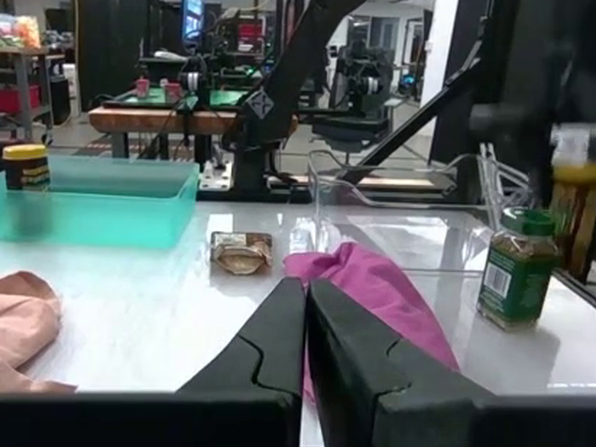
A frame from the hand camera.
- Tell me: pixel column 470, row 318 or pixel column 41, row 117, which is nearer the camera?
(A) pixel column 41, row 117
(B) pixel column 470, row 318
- B
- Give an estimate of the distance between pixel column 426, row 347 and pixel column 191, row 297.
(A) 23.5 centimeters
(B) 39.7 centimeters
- A
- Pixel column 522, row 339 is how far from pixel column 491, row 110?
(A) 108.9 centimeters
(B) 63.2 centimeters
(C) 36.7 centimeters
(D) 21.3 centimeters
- D
